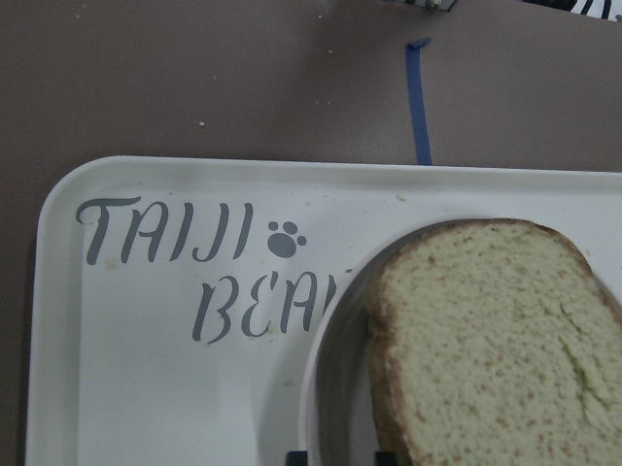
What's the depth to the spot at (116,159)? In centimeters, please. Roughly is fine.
21 cm
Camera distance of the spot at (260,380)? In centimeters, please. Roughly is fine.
21 cm
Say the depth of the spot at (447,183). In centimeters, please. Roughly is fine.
27 cm
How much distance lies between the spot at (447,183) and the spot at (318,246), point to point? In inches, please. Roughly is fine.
4 in
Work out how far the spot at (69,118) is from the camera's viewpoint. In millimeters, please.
217 mm
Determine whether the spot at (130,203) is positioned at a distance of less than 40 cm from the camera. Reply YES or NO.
YES
